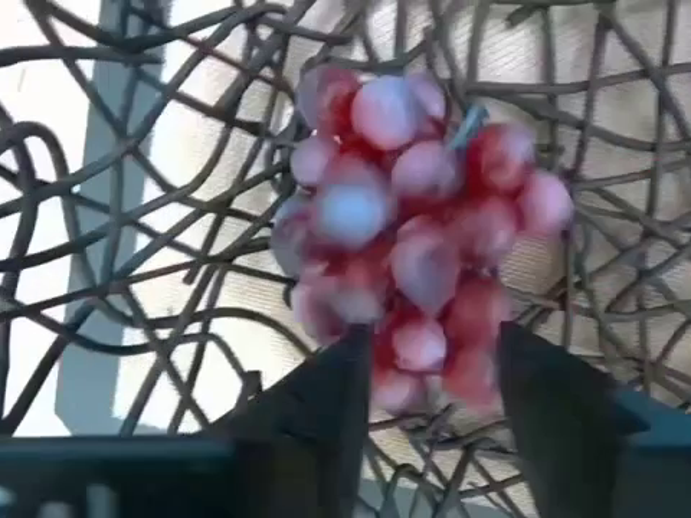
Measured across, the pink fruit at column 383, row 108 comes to 0.018 metres.
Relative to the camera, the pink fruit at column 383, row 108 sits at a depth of 0.119 metres.
